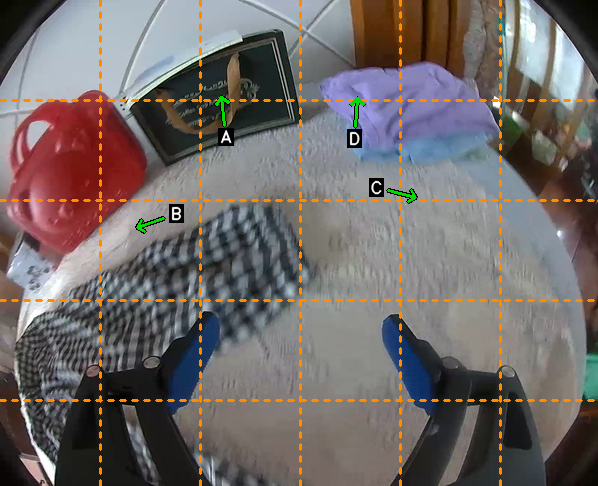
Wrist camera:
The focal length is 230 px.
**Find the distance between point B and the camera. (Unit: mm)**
307 mm

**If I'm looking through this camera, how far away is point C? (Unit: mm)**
232 mm

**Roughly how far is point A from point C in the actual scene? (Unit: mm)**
311 mm

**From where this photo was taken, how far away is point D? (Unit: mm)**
231 mm

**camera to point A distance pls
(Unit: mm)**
282 mm

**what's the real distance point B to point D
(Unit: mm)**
374 mm

